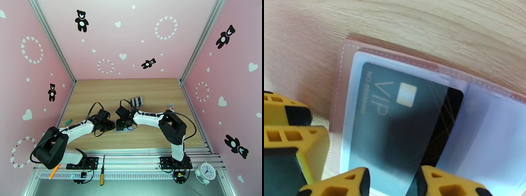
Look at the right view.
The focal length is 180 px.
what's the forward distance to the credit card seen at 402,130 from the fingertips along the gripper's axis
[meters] 0.020 m
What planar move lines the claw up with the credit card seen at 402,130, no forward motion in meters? right by 0.004 m and up by 0.016 m
